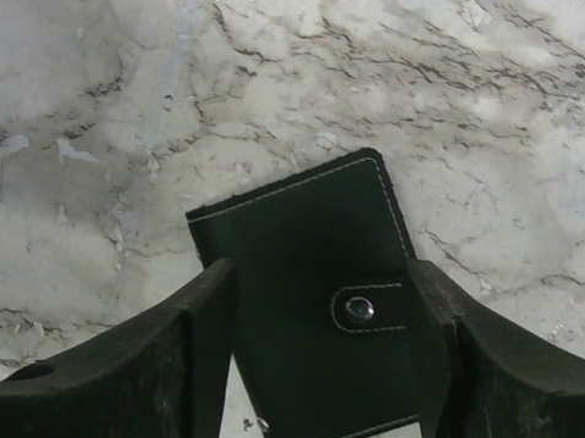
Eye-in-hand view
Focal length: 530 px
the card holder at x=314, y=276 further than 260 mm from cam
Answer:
no
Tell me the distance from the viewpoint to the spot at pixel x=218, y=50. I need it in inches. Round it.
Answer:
8 in
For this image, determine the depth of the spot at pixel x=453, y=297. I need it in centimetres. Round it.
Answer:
11 cm
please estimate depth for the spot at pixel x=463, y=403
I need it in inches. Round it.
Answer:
3 in
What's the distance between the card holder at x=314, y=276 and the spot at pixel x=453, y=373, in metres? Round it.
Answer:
0.11 m
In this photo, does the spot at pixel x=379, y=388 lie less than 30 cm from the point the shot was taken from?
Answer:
yes
